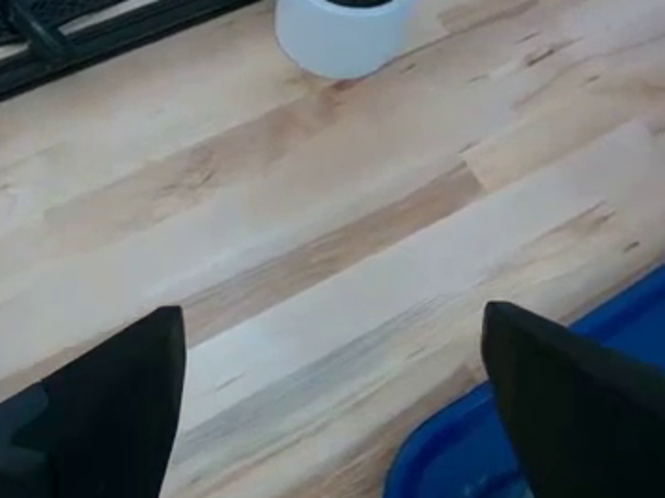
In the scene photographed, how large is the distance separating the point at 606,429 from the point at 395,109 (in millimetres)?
409

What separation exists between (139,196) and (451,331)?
231 mm

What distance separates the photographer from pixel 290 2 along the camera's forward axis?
0.420 m

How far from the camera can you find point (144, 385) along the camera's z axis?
81mm

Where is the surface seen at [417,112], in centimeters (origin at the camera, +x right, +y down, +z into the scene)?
(6.4, -10.5, 46.7)

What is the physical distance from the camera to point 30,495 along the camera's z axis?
0.174ft

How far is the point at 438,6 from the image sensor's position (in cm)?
50.5

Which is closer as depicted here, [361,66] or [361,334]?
[361,334]

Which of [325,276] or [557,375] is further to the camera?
[325,276]

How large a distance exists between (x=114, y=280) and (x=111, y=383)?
336mm

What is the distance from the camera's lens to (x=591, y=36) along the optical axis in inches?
20.43

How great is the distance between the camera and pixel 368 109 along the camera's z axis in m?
0.461

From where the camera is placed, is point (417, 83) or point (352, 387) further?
point (417, 83)

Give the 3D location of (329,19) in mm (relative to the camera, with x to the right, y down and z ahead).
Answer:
(-3, -157, 409)

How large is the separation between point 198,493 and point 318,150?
24.4cm

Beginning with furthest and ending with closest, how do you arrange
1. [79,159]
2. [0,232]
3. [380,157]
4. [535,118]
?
[535,118] → [380,157] → [79,159] → [0,232]

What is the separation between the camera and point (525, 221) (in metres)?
0.450

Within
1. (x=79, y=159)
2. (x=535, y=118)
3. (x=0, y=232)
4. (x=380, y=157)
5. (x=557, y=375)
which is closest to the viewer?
(x=557, y=375)

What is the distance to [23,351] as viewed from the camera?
14.35 inches

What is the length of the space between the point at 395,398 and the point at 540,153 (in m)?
0.219

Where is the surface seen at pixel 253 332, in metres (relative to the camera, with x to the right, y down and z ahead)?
(-0.052, 0.054, 0.391)

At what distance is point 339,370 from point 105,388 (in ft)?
1.079

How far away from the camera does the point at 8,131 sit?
1.344 ft
